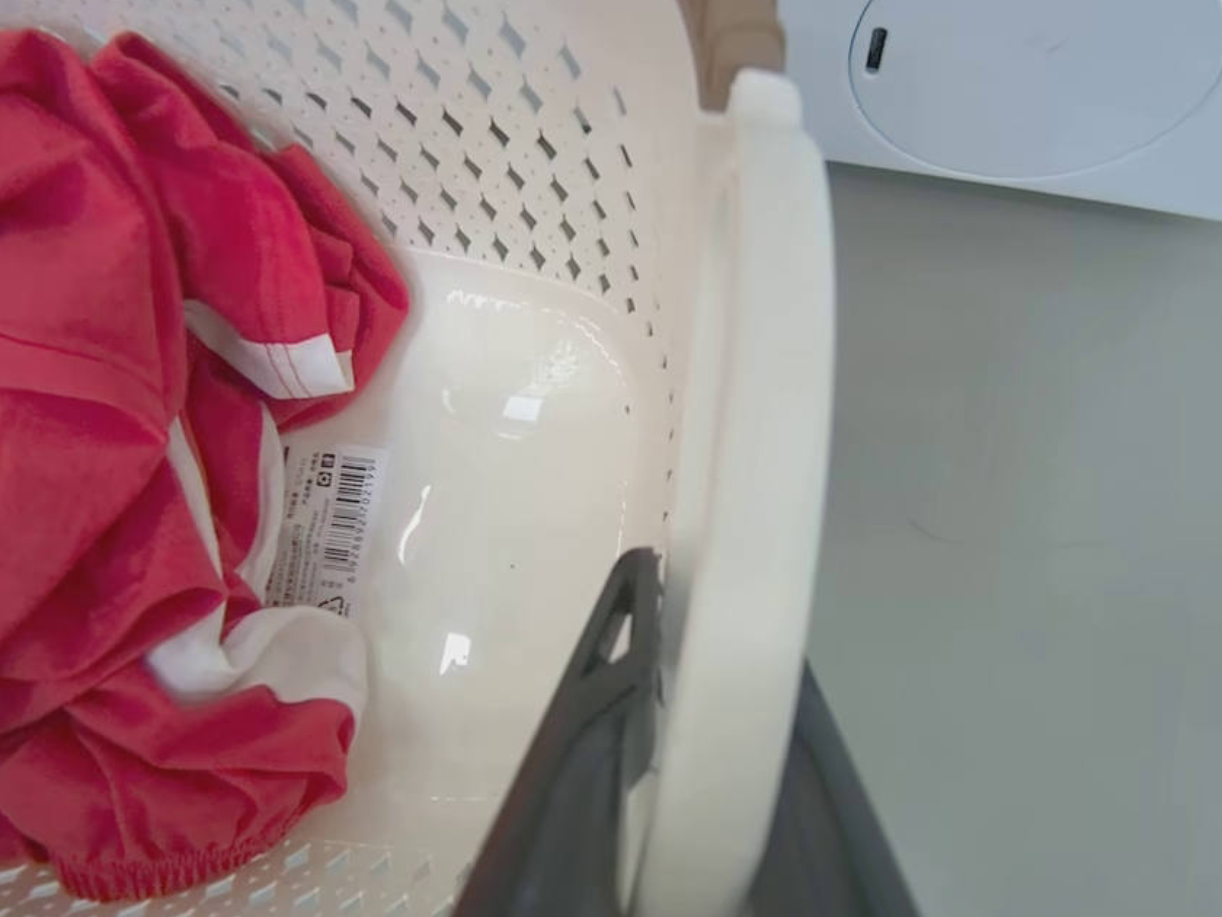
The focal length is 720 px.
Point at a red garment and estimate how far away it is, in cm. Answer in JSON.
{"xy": [24, 216], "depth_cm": 15.0}
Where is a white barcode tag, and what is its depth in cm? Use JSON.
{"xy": [333, 475], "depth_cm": 20.7}
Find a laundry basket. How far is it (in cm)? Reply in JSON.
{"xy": [495, 63], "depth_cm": 13.9}
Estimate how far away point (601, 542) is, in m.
0.203
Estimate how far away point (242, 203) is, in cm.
17.2
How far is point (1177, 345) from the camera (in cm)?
20.7
